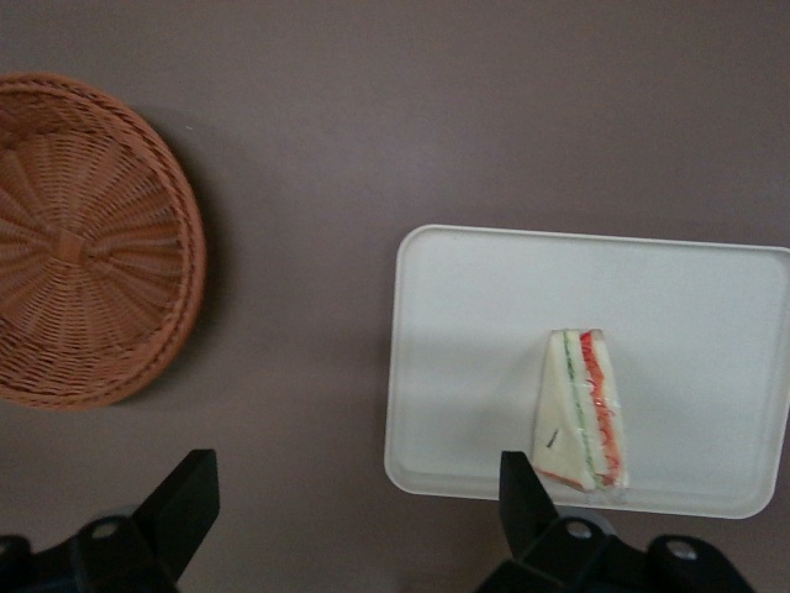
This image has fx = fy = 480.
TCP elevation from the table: 30.3 cm.
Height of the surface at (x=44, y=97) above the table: 5.0 cm.
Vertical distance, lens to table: 45.7 cm.
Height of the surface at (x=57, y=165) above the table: 1.6 cm.
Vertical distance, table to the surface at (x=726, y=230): 0.0 cm.
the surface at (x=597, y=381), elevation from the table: 4.7 cm.
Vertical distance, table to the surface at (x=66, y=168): 1.6 cm.
